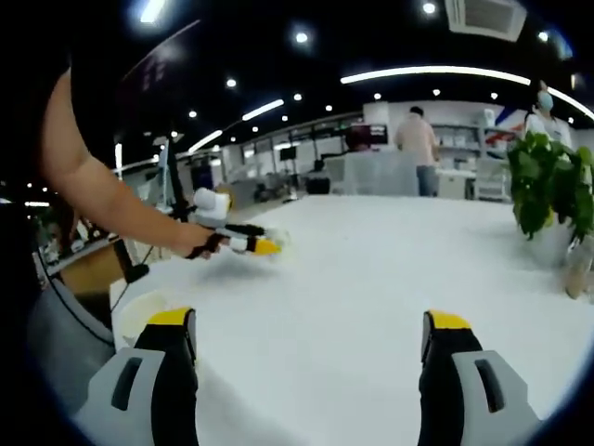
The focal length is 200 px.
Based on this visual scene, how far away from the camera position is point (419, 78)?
2.941 metres

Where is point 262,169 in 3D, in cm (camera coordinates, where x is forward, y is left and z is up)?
(571.7, 133.9, 172.3)

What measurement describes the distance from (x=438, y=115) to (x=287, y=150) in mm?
3969

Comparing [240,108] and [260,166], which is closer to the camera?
[240,108]

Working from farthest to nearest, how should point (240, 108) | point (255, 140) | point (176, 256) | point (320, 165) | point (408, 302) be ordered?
1. point (255, 140)
2. point (320, 165)
3. point (240, 108)
4. point (176, 256)
5. point (408, 302)

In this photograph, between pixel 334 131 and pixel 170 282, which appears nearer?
pixel 170 282

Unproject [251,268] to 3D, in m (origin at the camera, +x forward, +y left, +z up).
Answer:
(0.429, 0.123, -0.097)

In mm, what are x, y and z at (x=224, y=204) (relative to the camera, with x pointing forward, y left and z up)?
(358, 160, 42)

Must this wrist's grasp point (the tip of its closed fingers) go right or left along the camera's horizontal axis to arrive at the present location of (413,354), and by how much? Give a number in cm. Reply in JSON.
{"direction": "right", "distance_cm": 11.3}

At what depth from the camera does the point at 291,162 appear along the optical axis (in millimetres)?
5709

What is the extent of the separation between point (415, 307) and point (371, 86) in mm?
5012

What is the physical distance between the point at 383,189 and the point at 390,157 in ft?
0.610

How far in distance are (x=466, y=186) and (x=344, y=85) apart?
3.396 meters

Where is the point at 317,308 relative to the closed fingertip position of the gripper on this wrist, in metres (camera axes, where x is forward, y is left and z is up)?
(0.154, -0.006, -0.071)

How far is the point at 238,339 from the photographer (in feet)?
0.754

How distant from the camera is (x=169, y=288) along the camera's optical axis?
0.362 meters

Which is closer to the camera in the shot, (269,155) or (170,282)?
(170,282)

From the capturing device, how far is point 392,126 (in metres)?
4.203

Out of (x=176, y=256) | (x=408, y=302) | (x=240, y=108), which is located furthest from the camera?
(x=240, y=108)

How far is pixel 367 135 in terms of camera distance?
8.776 feet

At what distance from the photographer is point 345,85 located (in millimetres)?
3625

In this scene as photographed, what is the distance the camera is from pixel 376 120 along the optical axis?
436.9 cm

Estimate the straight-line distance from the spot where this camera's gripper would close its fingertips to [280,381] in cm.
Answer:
12.7

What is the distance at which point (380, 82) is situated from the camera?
3.371 m

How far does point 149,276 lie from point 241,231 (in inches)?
12.94

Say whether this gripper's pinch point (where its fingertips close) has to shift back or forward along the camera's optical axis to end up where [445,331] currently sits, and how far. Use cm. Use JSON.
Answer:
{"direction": "back", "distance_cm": 5.8}

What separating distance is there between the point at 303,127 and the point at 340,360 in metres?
6.257
